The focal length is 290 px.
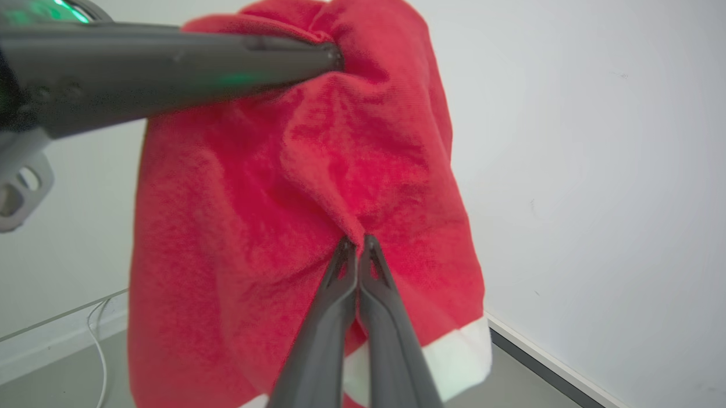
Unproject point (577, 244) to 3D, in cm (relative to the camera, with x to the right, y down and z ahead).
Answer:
(31.9, 6.0, 41.3)

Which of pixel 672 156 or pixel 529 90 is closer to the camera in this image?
pixel 672 156

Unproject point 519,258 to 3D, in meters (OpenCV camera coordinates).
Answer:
(0.262, 0.092, 0.470)

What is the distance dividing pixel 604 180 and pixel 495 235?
16.8 cm

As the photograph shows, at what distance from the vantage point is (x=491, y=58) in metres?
0.45

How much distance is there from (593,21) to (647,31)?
6.2 cm

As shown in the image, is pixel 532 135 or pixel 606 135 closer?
pixel 606 135

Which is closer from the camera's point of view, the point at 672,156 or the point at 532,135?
the point at 672,156

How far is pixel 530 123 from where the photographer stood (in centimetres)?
43.2

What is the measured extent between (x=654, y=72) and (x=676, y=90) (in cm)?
3.2

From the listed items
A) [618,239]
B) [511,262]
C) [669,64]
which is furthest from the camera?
[511,262]

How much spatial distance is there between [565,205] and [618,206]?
6.2cm

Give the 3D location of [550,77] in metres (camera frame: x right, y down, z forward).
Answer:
(0.263, -0.178, 0.406)

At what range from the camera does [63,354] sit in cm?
43.9

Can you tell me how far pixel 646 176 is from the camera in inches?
13.86

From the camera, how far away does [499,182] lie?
472 millimetres

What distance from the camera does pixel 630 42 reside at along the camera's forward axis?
13.44 inches

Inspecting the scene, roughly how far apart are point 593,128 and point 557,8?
16.7 centimetres

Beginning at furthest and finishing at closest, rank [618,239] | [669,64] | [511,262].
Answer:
[511,262] > [618,239] > [669,64]

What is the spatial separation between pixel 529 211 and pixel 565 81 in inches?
7.48

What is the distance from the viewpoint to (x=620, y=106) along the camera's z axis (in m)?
0.36

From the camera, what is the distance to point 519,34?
418 mm

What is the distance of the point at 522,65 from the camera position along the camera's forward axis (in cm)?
42.5
